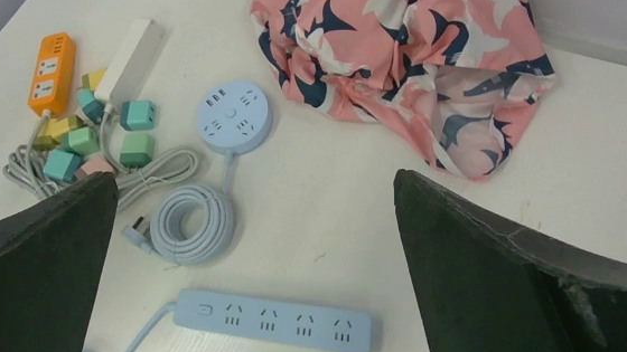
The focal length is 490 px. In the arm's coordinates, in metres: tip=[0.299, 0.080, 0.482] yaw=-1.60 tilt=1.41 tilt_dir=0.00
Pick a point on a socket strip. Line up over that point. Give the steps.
Socket strip: at (330, 329)
Spot straight below the gripper: (344, 336)
Gap right in the picture: about -0.014 m
Gap up in the picture: about 0.008 m
Picture right, in the arm's axes = (cos(yaw), sin(yaw)) = (cos(-1.60), sin(-1.60)) = (-0.029, -1.000)
Picture up, in the arm's axes = (-sin(yaw), cos(yaw)) = (1.000, -0.029)
Move = gap right * picture right + gap up * picture up = -0.014 * (-0.029, -1.000) + 0.008 * (1.000, -0.029) = (0.008, 0.014) m
New position = tip + move = (0.299, 0.080) + (0.008, 0.014) = (0.307, 0.094) m
Length of the move = sqrt(0.008^2 + 0.014^2) = 0.016 m
Lined up before moving (within 0.02 m)? 0.016 < 0.02, so yes
